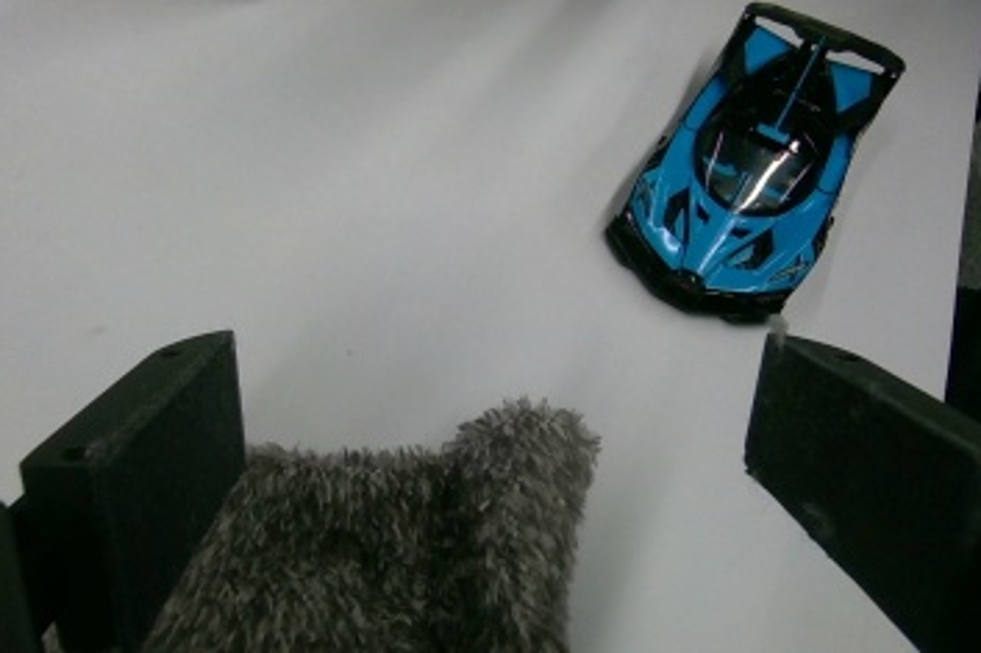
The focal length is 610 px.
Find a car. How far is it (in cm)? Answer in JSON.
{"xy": [718, 229], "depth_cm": 20.8}
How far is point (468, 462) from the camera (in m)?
0.128
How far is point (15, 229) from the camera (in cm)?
21.2
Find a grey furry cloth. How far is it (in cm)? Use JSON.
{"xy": [396, 548], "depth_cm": 13.0}
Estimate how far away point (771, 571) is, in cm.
17.1
